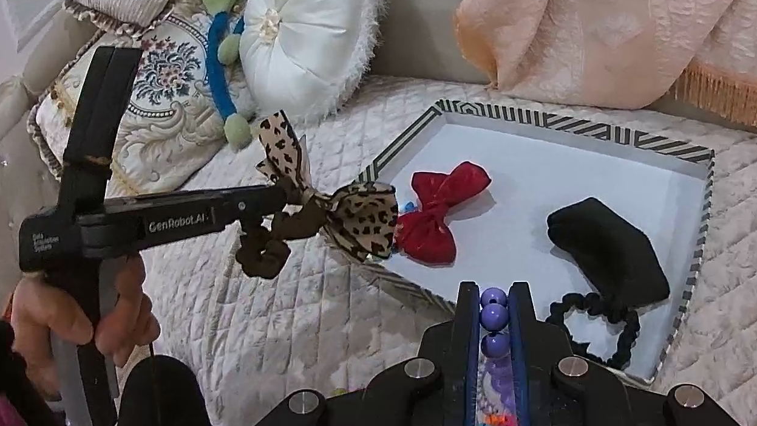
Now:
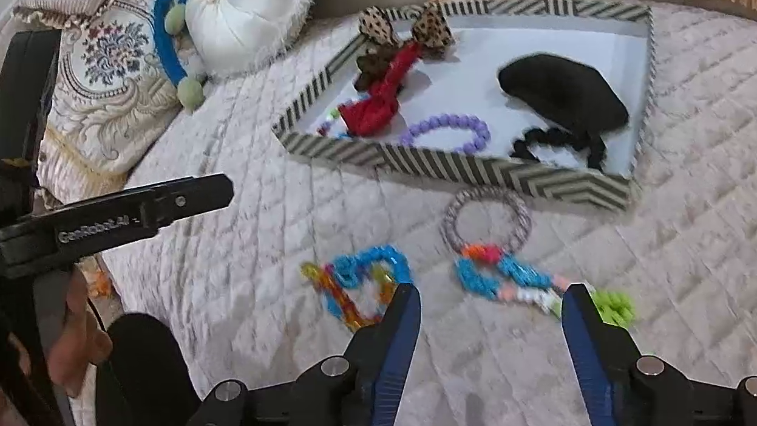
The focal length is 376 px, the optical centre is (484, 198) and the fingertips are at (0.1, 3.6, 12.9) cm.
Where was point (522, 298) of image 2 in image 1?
out of view
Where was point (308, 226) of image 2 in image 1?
[343, 340]
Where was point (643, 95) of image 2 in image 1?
[689, 257]
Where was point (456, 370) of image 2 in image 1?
out of view
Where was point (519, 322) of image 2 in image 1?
out of view
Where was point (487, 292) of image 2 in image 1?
out of view
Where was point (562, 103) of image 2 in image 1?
[606, 264]
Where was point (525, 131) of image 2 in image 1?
[564, 294]
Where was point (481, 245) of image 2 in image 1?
[503, 413]
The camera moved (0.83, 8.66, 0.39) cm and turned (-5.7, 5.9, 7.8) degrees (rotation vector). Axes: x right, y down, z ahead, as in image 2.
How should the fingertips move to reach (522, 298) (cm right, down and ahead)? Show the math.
In image 1: out of view, so can't triangulate
Depth ≈ 20.0 cm
Right of the camera = (x − centre x) × depth ÷ focal length = (522 − 484) × 20.0 ÷ 376 = 2.0 cm
Down from the camera = (y − centre y) × depth ÷ focal length = (298 − 198) × 20.0 ÷ 376 = 5.3 cm
Offset = (right, down, depth) − fingertips = (2.0, 5.3, 20.0) − (0.1, 3.6, 12.9) = (1.9, 1.7, 7.1) cm
Between the fingers? no
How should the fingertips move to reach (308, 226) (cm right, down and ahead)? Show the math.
In image 1: (343, 340)
Lens distortion: too large to triangulate
Depth ≈ 28.3 cm
Right of the camera ≈ -14.4 cm
Down from the camera ≈ 2.3 cm
Offset = (right, down, depth) − fingertips = (-14.4, 2.3, 28.3) − (0.1, 3.6, 12.9) = (-14.5, -1.3, 15.4) cm
Between the fingers? no
